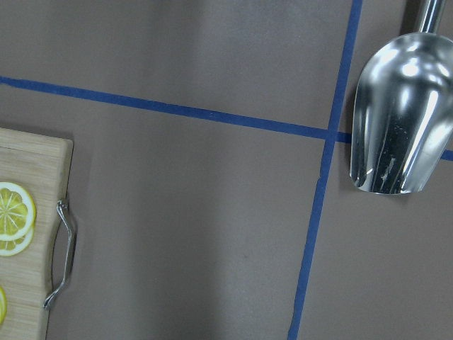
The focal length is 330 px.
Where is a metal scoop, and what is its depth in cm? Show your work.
Pixel: (399, 120)
Edge pixels: (399, 193), (407, 34)
Span in the image = sqrt((407 - 399)**2 + (193 - 34)**2) = 159 px
Physical span ~ 14.4 cm
Distance from the camera = focal length * physical span / span in the image = 330 * 14.4 / 159 = 29.9 cm
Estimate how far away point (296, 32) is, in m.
0.33
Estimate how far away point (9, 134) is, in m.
0.33
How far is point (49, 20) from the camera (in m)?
0.34
